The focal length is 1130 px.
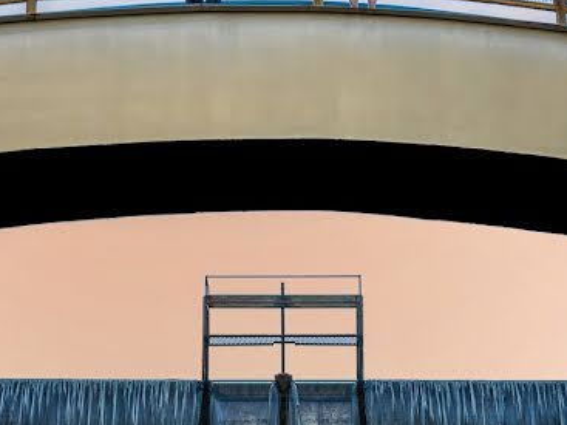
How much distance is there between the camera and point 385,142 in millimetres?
7694

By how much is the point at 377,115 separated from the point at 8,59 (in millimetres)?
2582

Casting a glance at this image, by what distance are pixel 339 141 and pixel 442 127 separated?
2.33 ft

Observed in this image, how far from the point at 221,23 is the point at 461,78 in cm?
171

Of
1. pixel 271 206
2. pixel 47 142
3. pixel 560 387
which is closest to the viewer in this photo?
pixel 47 142

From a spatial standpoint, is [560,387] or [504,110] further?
[560,387]

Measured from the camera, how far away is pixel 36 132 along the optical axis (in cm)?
770

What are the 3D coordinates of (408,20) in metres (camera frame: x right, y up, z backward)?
(0.88, 1.34, -7.98)

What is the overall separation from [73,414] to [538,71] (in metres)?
10.9

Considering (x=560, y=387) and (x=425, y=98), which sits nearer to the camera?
(x=425, y=98)

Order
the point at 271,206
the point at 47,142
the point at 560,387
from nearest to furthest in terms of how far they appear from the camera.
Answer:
the point at 47,142
the point at 271,206
the point at 560,387

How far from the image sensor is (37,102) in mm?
7767

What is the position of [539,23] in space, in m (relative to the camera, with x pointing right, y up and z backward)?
(1.80, 1.32, -7.97)

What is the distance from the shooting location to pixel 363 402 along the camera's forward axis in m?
16.6

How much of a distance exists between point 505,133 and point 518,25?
0.82 meters

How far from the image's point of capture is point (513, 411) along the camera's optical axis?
667 inches

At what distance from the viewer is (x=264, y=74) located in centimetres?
786

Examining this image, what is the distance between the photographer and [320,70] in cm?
785

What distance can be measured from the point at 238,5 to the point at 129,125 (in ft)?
3.79

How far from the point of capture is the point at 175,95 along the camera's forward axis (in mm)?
7802

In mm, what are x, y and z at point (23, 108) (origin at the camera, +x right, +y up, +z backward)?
(-1762, 702, -7755)

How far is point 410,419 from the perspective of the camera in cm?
1682
